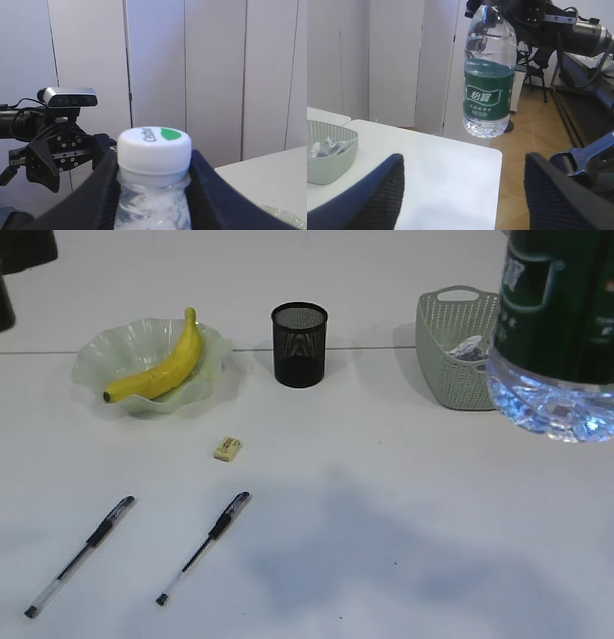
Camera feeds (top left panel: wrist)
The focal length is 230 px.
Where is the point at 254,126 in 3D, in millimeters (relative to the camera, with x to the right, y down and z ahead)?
(696, 145, 1640)

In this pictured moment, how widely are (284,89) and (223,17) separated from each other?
1.898 ft

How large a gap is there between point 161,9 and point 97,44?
1.391 feet

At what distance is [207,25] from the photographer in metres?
1.49

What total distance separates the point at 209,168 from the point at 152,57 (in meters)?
1.35

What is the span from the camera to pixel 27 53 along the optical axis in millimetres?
1203

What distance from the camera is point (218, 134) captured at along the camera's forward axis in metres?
1.73

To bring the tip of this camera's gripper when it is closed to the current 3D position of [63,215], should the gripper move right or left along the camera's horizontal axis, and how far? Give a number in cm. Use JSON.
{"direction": "left", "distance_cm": 2.4}

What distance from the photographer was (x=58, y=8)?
1.21 metres

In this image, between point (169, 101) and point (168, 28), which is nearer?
point (168, 28)

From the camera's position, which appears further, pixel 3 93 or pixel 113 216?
pixel 3 93

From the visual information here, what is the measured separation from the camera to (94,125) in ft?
4.51

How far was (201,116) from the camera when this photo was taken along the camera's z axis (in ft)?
5.43

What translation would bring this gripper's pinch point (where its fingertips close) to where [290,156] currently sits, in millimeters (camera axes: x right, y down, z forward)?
(669, 224, 1045)

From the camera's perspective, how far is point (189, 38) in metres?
1.48

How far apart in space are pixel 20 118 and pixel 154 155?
44.5cm

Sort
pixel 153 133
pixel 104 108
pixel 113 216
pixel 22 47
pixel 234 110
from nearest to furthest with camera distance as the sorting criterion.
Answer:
pixel 113 216
pixel 153 133
pixel 22 47
pixel 104 108
pixel 234 110

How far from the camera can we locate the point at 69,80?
4.245 ft

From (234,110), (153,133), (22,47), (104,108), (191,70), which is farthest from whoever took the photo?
(234,110)

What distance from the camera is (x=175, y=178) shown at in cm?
9.2

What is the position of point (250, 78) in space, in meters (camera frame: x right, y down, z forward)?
(0.651, -0.187, 1.601)

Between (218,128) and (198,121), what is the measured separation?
0.17 metres

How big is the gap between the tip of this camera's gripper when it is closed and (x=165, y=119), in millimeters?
1446

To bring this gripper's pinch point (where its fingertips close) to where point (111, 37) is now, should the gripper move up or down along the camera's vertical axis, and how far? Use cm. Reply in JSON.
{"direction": "up", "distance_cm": 40.3}

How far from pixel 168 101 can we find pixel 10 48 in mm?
914

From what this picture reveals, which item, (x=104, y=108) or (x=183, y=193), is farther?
(x=104, y=108)

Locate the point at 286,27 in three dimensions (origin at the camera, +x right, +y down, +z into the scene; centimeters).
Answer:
(72.2, -43.3, 130.2)
